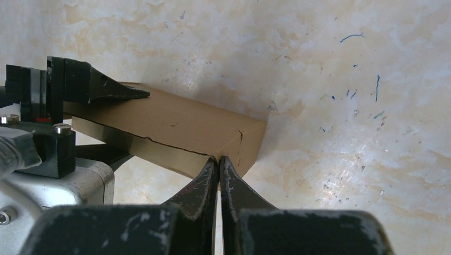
How far is it from the fingertips to the cardboard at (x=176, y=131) (meters)? A rough figure will do. Tell me briefly.
Answer: Straight-line range from the fingertips to the cardboard: 0.04 m.
